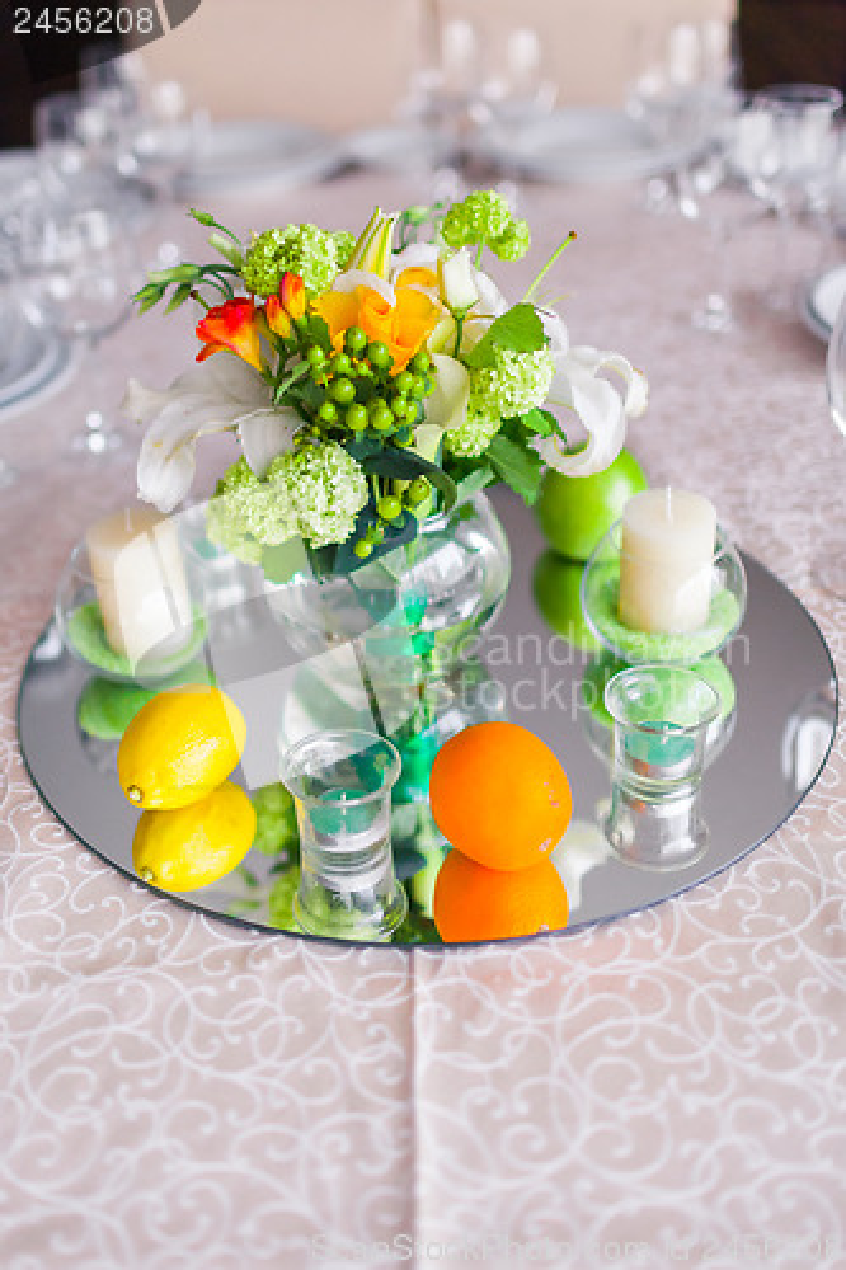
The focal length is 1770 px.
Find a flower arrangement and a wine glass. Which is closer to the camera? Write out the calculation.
Flower arrangement: pixel (369, 379), depth ≈ 88.1 cm
Wine glass: pixel (80, 288), depth ≈ 129.5 cm
Compare the depths: 88.1 < 129.5
Answer: flower arrangement
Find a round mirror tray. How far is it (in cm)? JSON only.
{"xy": [461, 694], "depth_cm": 104.0}
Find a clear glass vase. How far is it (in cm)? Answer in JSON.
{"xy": [407, 598], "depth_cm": 100.5}
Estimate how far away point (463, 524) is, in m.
1.019
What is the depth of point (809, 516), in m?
1.193
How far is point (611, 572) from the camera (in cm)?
107.5
